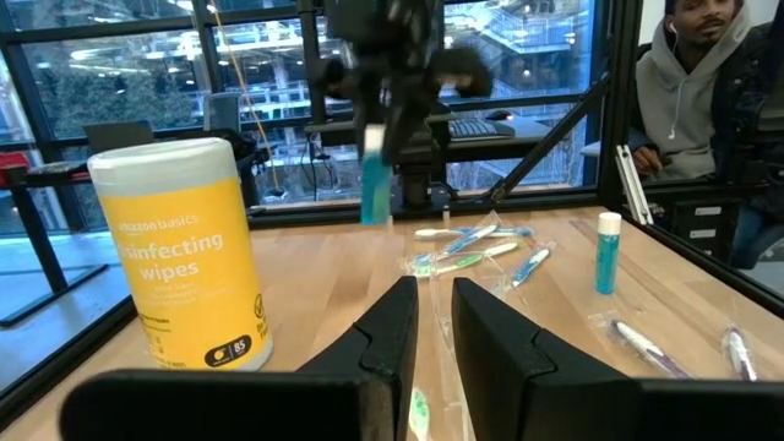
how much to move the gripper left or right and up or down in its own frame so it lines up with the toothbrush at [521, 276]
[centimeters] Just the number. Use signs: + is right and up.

14.9, -18.0

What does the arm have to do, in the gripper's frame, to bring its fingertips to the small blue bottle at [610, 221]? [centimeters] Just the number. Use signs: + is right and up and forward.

22.6, -9.0, 31.6

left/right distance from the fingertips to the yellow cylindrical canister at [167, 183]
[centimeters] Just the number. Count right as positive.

-18.0

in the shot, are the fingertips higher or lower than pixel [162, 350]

higher

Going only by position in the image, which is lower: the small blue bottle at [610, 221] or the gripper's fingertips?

the gripper's fingertips

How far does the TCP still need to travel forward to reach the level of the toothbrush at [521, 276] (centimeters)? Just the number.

35.8

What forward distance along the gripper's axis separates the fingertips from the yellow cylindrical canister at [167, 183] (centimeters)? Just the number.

18.8

